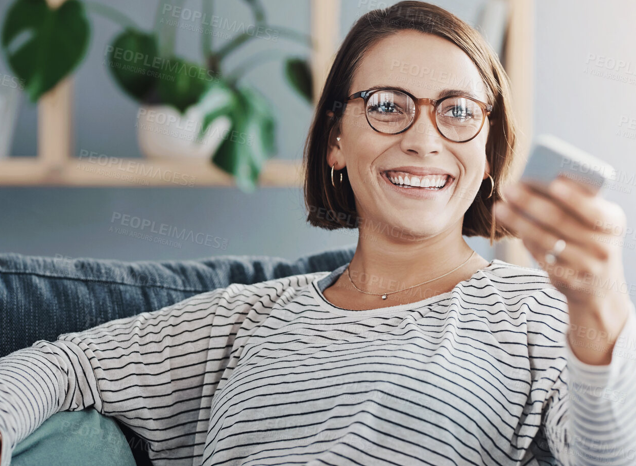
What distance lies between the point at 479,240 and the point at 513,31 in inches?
24.2

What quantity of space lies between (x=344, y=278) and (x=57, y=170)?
115 cm

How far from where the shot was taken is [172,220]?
2.39 m

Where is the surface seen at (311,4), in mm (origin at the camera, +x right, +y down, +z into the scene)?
(-18, -658, 2111)

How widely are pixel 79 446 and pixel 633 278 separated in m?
1.62

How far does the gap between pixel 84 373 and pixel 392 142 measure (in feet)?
2.01

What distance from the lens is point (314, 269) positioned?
1.51 meters

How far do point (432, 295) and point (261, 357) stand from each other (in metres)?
0.28

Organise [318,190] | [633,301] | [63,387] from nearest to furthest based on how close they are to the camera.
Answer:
[63,387] → [318,190] → [633,301]

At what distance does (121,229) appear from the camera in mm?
2402

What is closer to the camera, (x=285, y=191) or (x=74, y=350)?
(x=74, y=350)

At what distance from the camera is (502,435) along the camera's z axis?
3.02 feet

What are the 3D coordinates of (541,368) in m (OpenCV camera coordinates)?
(0.29, 0.18, 0.93)

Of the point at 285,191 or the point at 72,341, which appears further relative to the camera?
the point at 285,191

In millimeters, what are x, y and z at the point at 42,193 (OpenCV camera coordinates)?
(-901, -130, 2419)

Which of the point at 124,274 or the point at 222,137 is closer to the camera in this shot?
the point at 124,274

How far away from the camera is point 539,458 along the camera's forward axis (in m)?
0.97

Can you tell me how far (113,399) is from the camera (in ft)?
3.82

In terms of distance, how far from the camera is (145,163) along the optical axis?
6.85ft

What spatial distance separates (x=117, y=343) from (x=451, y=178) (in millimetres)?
608

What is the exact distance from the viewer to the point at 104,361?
1180 mm

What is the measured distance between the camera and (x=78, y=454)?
1.09m

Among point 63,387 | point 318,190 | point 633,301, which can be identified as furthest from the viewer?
point 633,301
